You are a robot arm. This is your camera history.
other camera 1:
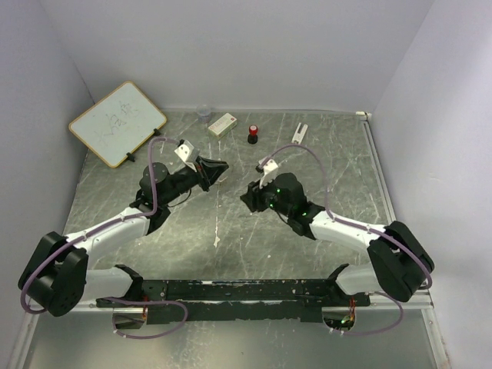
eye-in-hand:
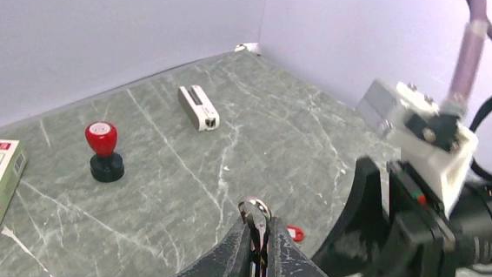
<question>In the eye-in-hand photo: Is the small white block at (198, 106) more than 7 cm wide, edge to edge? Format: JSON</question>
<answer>{"answer": false}</answer>
